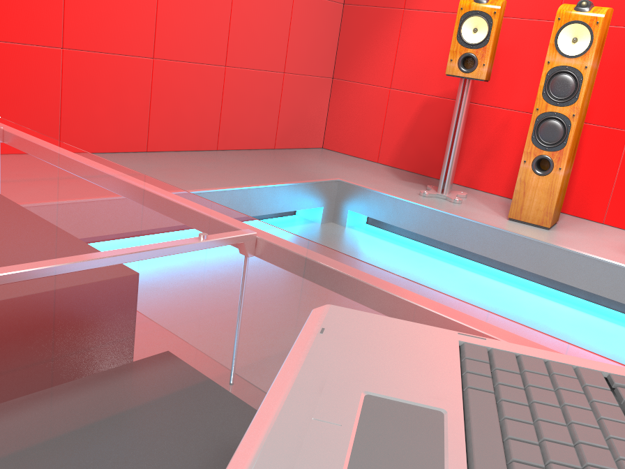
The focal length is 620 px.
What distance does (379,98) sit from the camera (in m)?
4.14

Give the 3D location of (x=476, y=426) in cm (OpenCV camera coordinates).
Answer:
(9, 11, 34)

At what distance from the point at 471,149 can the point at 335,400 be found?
11.8ft

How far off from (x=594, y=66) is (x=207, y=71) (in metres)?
2.04

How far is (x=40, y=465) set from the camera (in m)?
0.29

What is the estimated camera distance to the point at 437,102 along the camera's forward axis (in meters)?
3.86

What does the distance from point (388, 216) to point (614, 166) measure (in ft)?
3.96

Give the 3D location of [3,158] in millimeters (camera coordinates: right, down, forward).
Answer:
(-435, -106, 872)

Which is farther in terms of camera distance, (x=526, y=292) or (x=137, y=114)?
(x=137, y=114)

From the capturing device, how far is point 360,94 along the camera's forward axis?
424 centimetres

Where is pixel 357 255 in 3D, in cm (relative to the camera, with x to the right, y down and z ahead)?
(22, 10, 298)

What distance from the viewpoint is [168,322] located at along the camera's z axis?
1.49ft

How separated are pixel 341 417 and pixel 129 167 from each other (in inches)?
111

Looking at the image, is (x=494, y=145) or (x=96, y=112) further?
(x=494, y=145)

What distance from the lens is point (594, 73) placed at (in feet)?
9.48

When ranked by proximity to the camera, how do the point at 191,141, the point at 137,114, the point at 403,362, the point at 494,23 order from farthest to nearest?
the point at 191,141, the point at 137,114, the point at 494,23, the point at 403,362

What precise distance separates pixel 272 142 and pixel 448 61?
1.39 meters

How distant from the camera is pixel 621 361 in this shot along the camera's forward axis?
2.23 metres

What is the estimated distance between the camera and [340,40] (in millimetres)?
4296

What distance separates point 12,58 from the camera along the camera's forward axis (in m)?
2.74

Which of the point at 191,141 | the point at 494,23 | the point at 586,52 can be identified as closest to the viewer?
the point at 586,52

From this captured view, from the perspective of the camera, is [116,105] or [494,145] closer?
[116,105]

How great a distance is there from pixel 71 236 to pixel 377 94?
373 centimetres
